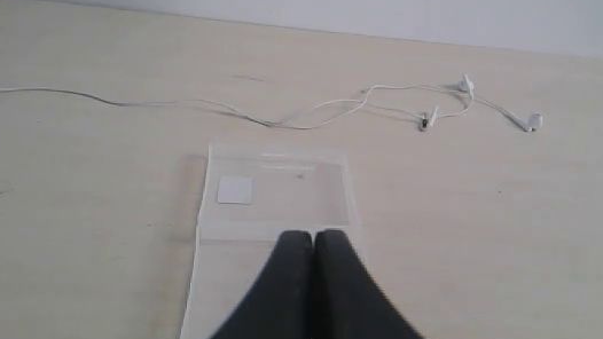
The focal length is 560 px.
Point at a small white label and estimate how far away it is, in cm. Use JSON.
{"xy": [234, 188], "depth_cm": 43.1}
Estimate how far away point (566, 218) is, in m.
0.451
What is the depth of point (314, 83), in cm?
58.6
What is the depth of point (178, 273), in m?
0.358
